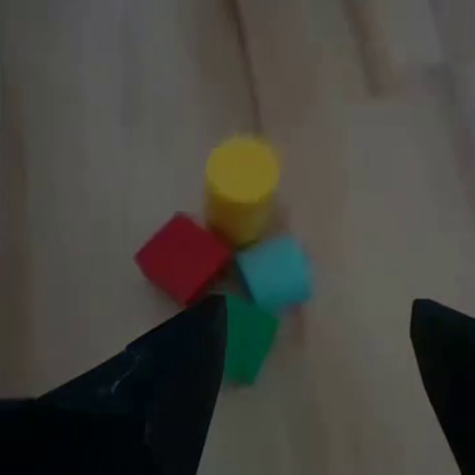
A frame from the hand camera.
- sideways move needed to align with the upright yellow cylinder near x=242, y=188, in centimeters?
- Just about 2.7cm to the left.
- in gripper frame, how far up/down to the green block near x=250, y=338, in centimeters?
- For the arm to point straight at the green block near x=250, y=338, its up/down shift in the gripper's own frame is 4.8cm down.
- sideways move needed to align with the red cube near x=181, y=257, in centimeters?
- Just about 5.5cm to the left.
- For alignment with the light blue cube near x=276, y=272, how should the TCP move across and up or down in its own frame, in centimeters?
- It's 1.5cm to the left and 2.9cm down in the gripper's frame.
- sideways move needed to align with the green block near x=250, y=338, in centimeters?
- Just about 2.5cm to the left.
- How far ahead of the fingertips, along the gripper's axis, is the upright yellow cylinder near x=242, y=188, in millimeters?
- 67mm forward.
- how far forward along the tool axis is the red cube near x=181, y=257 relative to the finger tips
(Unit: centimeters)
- Estimated 7.4cm.
